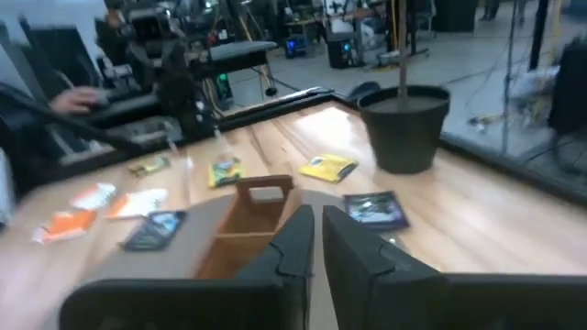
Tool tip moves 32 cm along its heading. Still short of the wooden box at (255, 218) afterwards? No.
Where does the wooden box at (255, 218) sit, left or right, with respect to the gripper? Left, judging by the image.
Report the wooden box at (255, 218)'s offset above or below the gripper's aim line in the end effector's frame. Shift 13.5 cm down.
